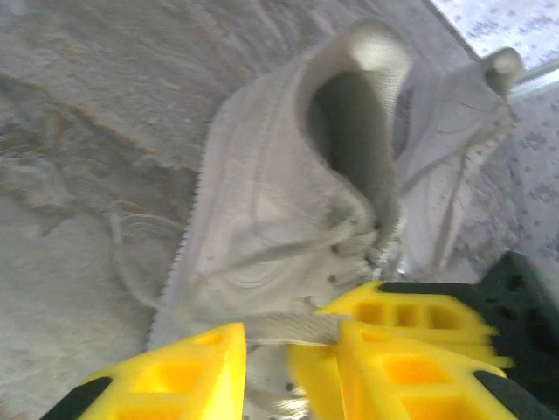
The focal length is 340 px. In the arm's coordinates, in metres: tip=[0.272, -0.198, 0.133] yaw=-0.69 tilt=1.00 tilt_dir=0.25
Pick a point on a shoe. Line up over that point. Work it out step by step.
Shoe: at (460, 114)
Where the gripper would land: (136, 328)
Gap right in the picture ≈ 0.277 m
Gap up in the picture ≈ 0.208 m
Picture right, in the arm's axes = (cos(yaw), sin(yaw)) = (cos(-0.69), sin(-0.69)) = (0.771, -0.637)
Picture up, in the arm's axes = (-sin(yaw), cos(yaw)) = (0.637, 0.771)
Move = gap right × picture right + gap up × picture up = 0.277 × (0.771, -0.637) + 0.208 × (0.637, 0.771) = (0.346, -0.016) m
New position = tip + move = (0.272, -0.198) + (0.346, -0.016) = (0.618, -0.214) m
Distance to move = √(0.346² + (-0.016)²) = 0.346 m
Lined up before moving (within 0.02 m)? 0.346 ≥ 0.02, so no
